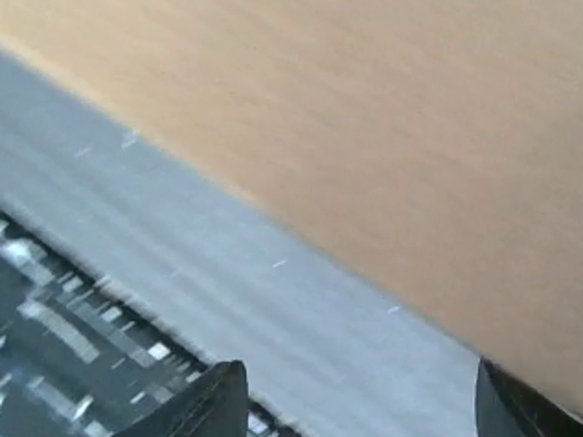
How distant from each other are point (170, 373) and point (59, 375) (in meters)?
0.064

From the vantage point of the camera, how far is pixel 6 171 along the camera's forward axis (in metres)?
0.383

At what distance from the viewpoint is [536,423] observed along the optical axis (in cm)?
10.0

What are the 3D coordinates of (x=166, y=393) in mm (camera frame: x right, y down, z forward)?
(-59, 84, 345)

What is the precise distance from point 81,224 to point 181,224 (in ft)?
0.182

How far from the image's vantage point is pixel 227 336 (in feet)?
1.092

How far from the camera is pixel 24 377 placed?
14.82 inches

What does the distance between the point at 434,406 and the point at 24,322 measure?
0.214 m

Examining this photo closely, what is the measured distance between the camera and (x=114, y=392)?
35.7cm

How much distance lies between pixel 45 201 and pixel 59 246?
24 mm

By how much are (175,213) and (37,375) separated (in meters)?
0.115

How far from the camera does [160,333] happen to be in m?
0.347

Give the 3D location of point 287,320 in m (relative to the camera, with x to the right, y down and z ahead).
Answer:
(-0.001, 0.046, 0.321)

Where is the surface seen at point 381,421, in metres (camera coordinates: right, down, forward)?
(0.039, 0.088, 0.303)

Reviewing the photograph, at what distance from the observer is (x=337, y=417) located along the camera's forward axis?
31.1 cm

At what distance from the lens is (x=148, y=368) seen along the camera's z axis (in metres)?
0.349

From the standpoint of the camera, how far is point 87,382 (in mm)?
363
